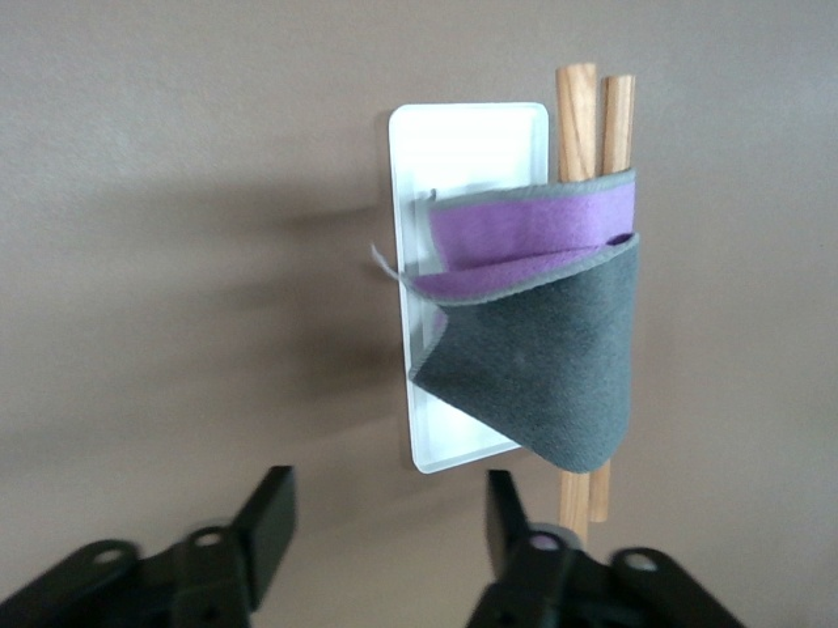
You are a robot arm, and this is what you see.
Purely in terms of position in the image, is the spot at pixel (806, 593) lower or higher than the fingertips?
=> In the image, the spot at pixel (806, 593) appears lower than the fingertips.
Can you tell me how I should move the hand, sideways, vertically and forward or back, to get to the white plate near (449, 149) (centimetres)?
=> Your fingertips get to the white plate if you move the hand 2.6cm right, 15.2cm up and 15.8cm forward.
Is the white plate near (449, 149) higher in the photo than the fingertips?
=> Yes.
